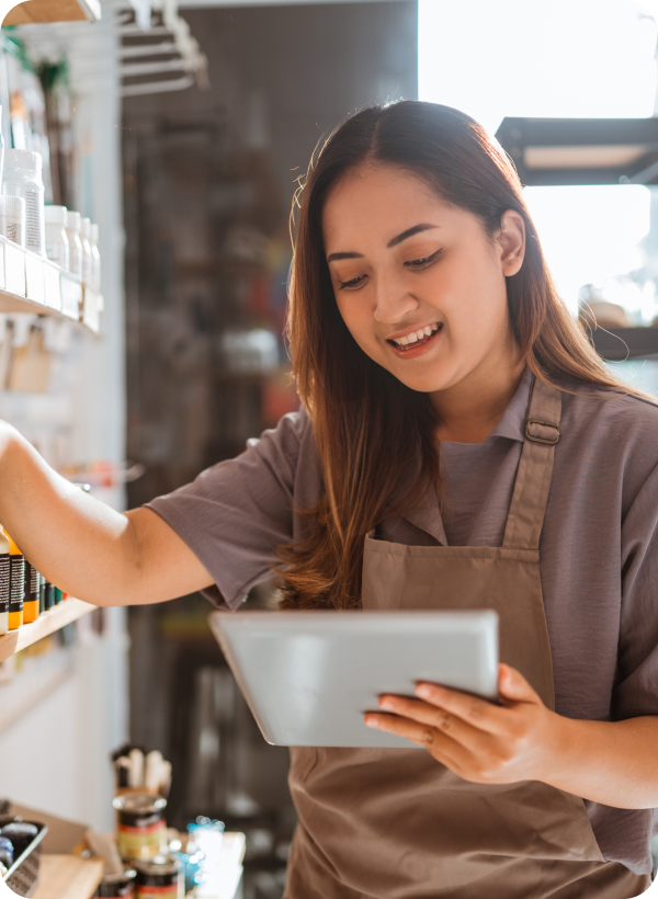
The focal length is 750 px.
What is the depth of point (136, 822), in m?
1.696
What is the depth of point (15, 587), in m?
0.999
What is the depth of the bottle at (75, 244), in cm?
119.6
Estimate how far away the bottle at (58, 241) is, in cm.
114.7
